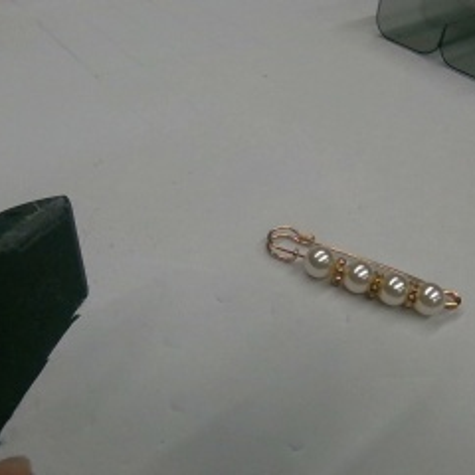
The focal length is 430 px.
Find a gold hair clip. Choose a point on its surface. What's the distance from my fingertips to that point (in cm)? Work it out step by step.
Where the fingertips would meet: pixel (294, 219), depth ≈ 10.8 cm
Gold hair clip: pixel (373, 280), depth ≈ 15.6 cm
Forward = object depth - fingertip depth = 15.6 - 10.8 = 4.8 cm
Right of the fingertips ≈ 3.1 cm
Down from the fingertips ≈ 2.0 cm
Distance = √(forward² + right² + down²) = √(4.8² + 3.1² + 2.0²) = 6.1 cm
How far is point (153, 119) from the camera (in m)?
0.23
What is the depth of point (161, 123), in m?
0.23
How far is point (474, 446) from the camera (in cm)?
12.5
